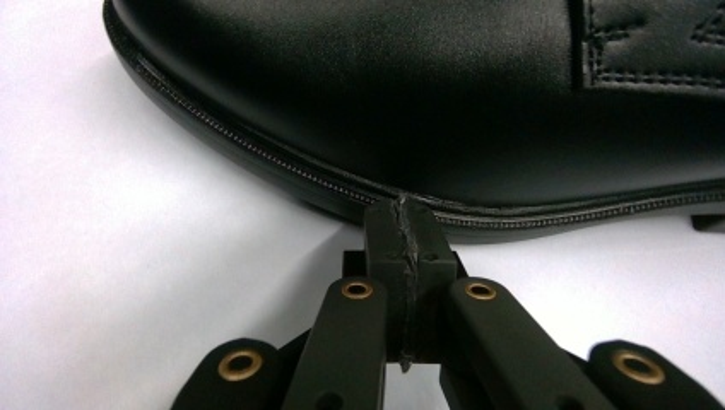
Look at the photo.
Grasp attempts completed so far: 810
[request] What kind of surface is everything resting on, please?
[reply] A plain white surface
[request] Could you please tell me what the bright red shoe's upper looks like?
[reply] The shoe is black, not red, and looks smooth.
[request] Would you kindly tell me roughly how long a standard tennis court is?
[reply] A standard tennis court is about 23.77 metres (78 feet) long.
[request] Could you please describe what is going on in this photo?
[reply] A dark robotic gripper with brass-coloured rings at its joints is in the foreground, with its fingers together. Its tip is close to the edge of a black shoe with visible stitching. The shoe rests on a plain white surface.
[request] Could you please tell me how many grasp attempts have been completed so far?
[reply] So far, 810 grasp attempts have been completed.
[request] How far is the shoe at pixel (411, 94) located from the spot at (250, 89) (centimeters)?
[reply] 4.6 cm
